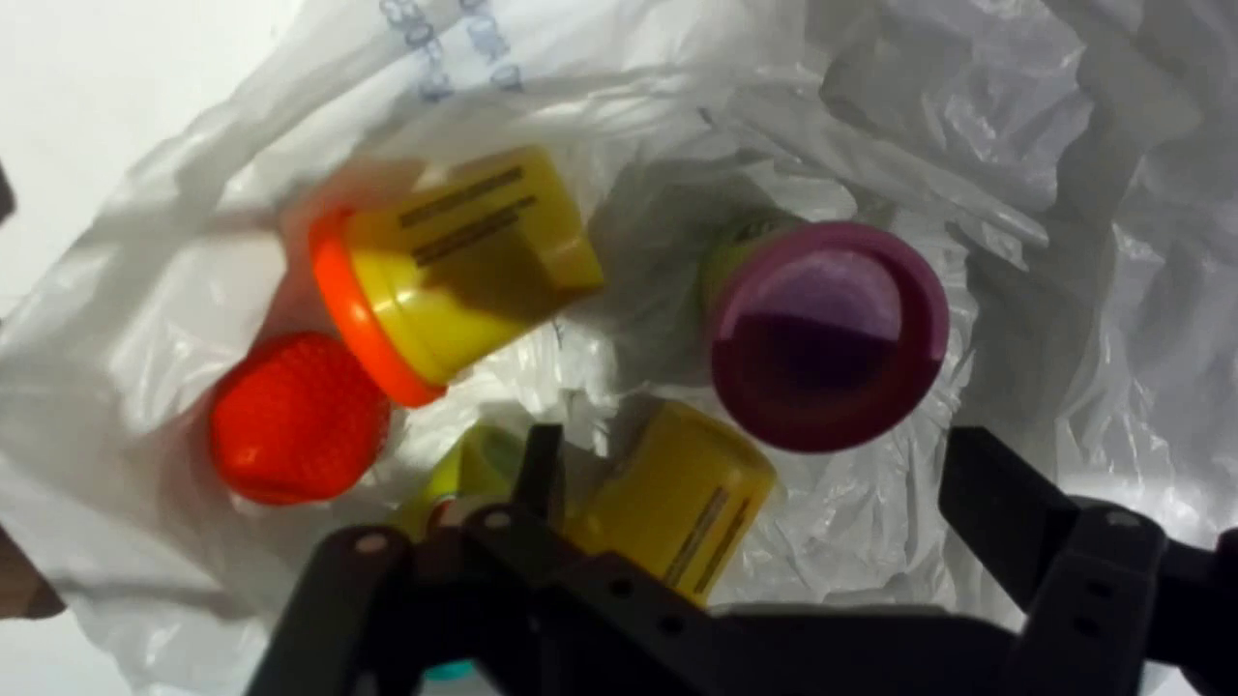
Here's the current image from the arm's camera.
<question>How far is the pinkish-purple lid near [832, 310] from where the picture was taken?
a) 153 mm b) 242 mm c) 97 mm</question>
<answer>a</answer>
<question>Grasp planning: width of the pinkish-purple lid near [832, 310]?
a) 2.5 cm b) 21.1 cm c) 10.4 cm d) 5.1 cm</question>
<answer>d</answer>
